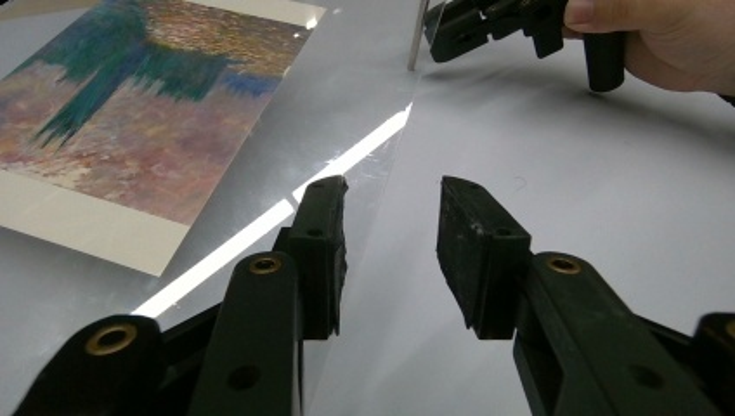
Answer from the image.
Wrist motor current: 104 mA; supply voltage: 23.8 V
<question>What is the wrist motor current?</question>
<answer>The wrist motor current is 104 mA.</answer>
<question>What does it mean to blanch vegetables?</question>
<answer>Boil briefly, then cool in ice water</answer>
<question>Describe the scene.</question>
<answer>Two black gripper jaws reach over a pale, smooth surface with a bright strip of reflected light. A colourful, painterly print with a pale border lies at the left. At the top right, a hand holds a black gripper-like device.</answer>
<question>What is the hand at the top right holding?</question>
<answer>A black gripper-like tool</answer>
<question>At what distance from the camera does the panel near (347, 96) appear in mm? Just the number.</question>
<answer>270</answer>
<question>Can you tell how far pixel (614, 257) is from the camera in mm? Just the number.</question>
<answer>195</answer>
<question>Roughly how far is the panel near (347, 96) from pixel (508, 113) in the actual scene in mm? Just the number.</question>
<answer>119</answer>
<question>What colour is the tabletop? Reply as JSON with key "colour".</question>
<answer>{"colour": "light grey"}</answer>
